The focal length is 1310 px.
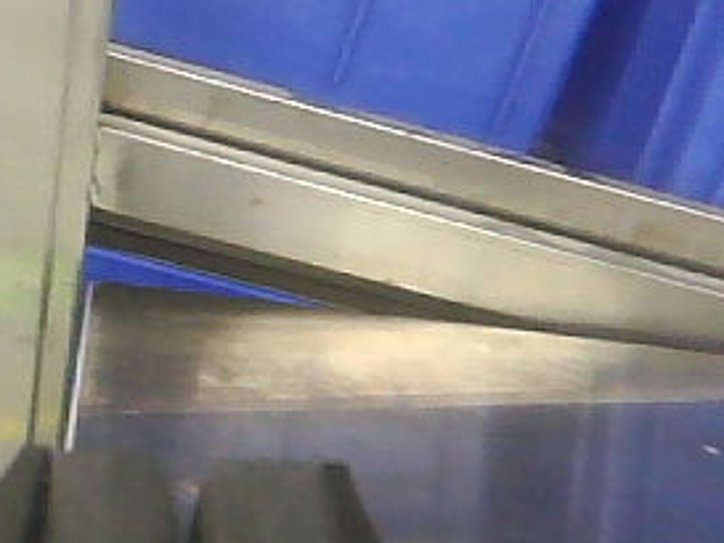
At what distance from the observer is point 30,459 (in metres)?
0.110

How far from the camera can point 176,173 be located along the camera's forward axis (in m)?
0.592

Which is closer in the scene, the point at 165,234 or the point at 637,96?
the point at 165,234

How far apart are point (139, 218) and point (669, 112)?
0.987 feet

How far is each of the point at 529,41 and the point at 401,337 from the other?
0.201 metres

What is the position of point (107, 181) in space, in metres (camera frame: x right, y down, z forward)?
(-0.117, -0.042, 0.596)

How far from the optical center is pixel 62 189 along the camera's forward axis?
2.112 feet

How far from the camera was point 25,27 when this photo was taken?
0.626 meters

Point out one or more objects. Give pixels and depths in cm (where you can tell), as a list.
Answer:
- steel shelf (584,528)
- steel upright post (33,54): 63.2 cm

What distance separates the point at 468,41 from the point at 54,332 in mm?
285

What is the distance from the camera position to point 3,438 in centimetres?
68.9

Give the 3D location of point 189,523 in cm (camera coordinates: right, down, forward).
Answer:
(-1.4, 2.0, 10.4)

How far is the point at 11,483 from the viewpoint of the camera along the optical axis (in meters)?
0.106

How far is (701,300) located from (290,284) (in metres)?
0.205

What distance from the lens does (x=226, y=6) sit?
0.694 meters

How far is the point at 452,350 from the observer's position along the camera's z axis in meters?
0.655
